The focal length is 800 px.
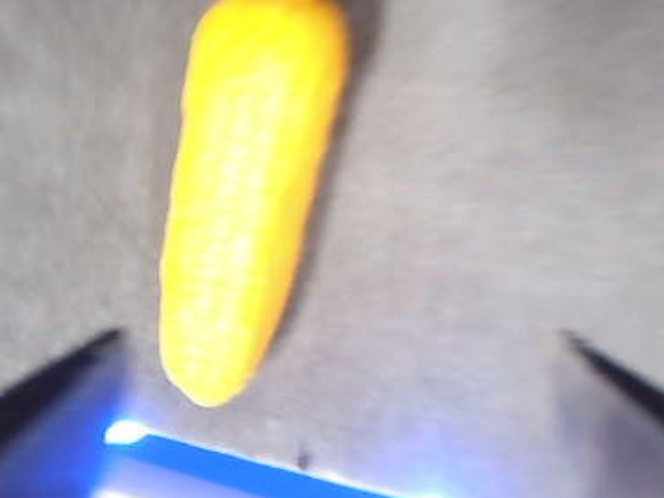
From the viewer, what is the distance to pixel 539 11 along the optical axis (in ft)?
0.747

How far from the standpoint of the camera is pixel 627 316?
239 millimetres

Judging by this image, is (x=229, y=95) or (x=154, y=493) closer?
(x=154, y=493)

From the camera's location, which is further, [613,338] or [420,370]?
[420,370]

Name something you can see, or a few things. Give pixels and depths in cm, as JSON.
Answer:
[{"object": "corn", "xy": [250, 188], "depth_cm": 22.9}]

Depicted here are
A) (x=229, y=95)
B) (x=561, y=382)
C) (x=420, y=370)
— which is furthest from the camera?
(x=420, y=370)

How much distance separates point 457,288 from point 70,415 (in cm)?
17.0

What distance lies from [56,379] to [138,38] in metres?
0.193

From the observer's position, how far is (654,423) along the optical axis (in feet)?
0.291

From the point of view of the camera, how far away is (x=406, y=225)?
0.838 feet

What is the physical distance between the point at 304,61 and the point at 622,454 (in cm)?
14.9

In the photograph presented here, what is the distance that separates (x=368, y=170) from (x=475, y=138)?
0.117 ft

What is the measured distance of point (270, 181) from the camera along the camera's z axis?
0.229 metres

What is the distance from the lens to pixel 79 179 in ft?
0.955

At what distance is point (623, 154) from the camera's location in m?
0.229

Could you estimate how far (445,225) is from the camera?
0.251 metres

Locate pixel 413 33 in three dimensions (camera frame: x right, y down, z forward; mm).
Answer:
(25, -66, 241)

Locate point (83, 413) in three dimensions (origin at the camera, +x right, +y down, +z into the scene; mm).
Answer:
(-31, 21, 104)
